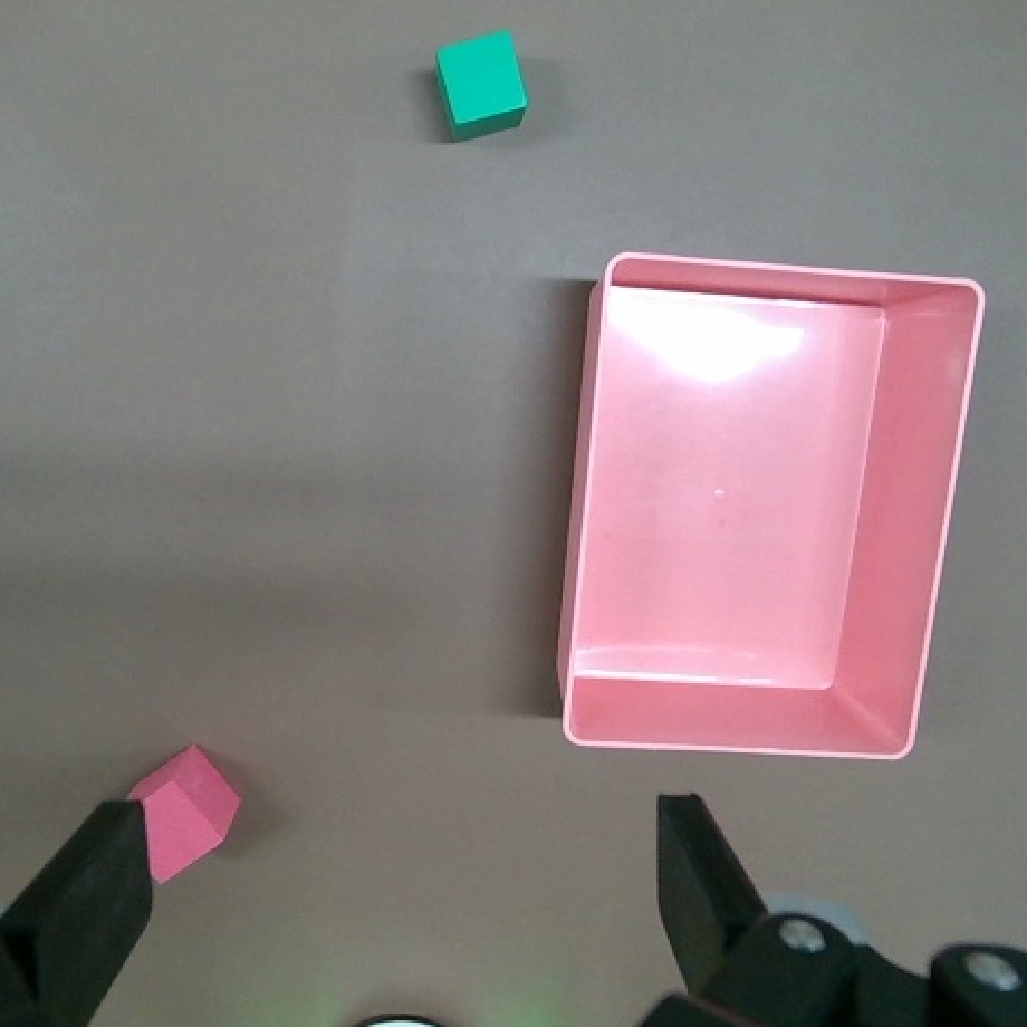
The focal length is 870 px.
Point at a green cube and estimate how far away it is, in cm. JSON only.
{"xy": [478, 72], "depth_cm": 55.2}
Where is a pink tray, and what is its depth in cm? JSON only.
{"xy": [775, 411], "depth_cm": 64.5}
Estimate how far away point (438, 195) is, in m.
0.613
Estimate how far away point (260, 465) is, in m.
0.641
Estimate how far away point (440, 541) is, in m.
0.654
